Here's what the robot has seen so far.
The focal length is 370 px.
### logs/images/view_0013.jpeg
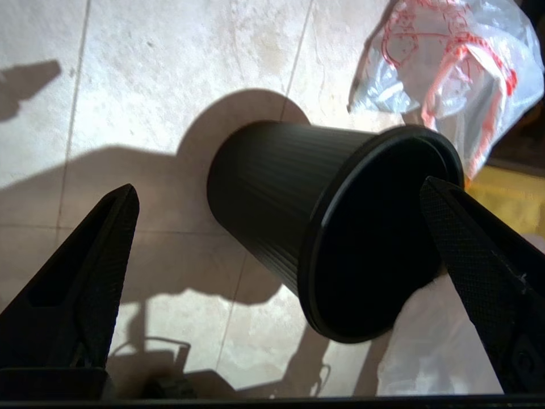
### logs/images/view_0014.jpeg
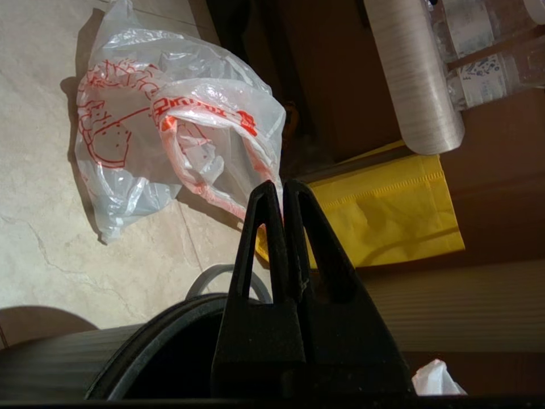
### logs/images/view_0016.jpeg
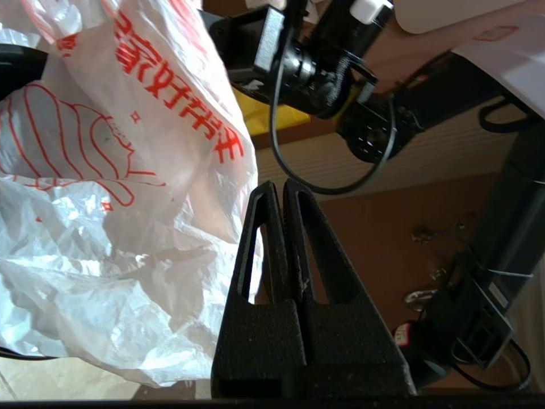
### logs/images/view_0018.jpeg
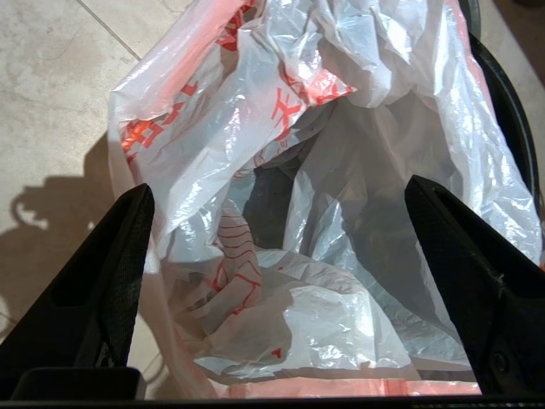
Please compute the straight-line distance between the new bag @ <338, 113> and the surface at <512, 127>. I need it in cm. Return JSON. {"answer_cm": 11.6}
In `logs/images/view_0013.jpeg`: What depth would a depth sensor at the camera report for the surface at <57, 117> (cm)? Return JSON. {"answer_cm": 42.2}
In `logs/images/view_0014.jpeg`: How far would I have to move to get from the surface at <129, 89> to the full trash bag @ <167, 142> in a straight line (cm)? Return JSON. {"answer_cm": 8.9}
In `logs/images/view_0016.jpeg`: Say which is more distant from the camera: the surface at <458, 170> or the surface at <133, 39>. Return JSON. {"answer": "surface at <458, 170>"}
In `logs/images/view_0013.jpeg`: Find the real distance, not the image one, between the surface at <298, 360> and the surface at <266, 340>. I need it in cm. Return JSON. {"answer_cm": 13.2}
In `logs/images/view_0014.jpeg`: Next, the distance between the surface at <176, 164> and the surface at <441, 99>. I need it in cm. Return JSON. {"answer_cm": 38.7}
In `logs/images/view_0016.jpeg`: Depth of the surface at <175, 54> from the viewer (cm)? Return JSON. {"answer_cm": 23.6}
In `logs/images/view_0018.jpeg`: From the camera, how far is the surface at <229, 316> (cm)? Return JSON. {"answer_cm": 19.6}
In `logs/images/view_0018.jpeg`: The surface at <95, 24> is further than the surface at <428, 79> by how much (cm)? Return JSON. {"answer_cm": 20.7}
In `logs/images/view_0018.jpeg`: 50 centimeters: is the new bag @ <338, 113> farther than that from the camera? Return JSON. {"answer": false}
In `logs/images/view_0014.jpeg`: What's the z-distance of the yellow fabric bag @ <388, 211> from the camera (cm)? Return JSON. {"answer_cm": 64.6}
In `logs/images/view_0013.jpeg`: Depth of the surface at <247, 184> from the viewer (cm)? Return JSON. {"answer_cm": 46.9}
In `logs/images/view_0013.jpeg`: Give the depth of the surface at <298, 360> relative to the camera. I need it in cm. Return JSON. {"answer_cm": 83.1}
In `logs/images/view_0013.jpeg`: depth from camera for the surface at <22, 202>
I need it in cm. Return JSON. {"answer_cm": 41.6}
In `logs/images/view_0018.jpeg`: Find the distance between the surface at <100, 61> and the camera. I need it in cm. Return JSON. {"answer_cm": 39.8}
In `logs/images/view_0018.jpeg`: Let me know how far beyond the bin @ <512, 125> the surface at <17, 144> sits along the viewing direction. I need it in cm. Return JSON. {"answer_cm": 10.9}
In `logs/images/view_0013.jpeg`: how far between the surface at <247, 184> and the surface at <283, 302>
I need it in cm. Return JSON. {"answer_cm": 35.3}
